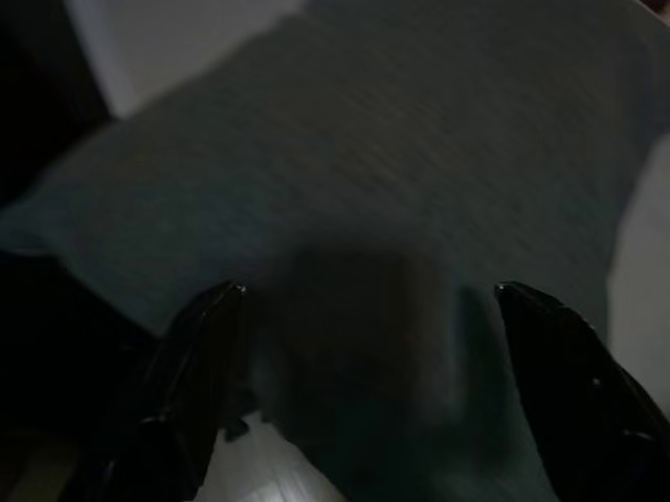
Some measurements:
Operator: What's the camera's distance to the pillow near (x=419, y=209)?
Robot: around 0.136m
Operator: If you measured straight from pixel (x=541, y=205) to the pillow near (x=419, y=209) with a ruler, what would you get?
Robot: around 0.059m
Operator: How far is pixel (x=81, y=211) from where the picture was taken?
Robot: around 0.130m
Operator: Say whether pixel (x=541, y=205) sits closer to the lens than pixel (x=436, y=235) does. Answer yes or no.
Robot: no
